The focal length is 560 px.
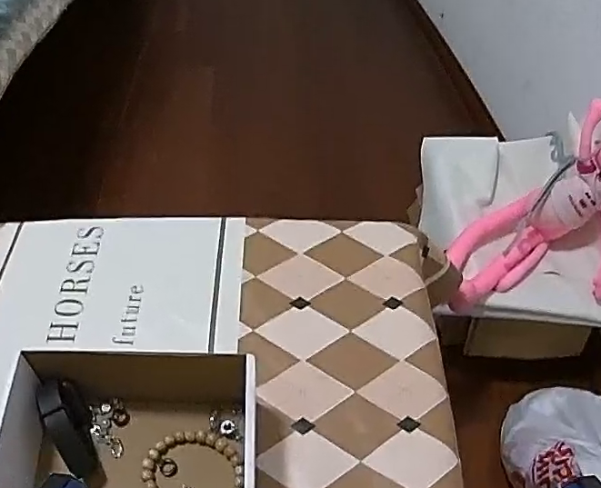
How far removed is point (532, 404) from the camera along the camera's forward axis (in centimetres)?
82.9

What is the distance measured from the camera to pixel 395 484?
38.6 cm

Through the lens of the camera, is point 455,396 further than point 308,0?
No

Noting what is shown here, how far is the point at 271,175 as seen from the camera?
1.33m

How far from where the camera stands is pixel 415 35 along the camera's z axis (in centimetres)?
194.6

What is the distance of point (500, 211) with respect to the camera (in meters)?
0.94

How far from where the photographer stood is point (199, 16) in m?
2.00

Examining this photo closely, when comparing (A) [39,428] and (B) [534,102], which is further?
(B) [534,102]

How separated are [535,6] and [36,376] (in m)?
1.21

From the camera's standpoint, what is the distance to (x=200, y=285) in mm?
513

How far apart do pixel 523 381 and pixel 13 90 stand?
66.35 inches

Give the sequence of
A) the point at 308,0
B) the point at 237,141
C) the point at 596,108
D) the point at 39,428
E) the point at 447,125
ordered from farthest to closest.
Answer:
the point at 308,0 → the point at 447,125 → the point at 237,141 → the point at 596,108 → the point at 39,428

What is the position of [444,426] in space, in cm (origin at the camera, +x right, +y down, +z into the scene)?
(11.5, 14.4, 42.2)

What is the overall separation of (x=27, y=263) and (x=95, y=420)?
0.20 metres

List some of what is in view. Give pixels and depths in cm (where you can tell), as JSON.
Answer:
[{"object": "checked table", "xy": [354, 393], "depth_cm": 44.0}, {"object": "pink plush toy", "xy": [563, 212], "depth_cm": 87.0}, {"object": "plastic bag", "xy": [581, 457], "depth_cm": 66.8}, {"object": "black band", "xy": [67, 425]}, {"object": "wooden bead bracelet", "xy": [195, 475]}, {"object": "shallow white cardboard box", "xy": [4, 421], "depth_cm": 33.5}]

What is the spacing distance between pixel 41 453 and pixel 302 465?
0.681ft

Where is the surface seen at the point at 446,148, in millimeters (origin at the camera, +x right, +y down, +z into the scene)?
(288, -194, 1083)

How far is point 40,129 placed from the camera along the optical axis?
146.0 centimetres
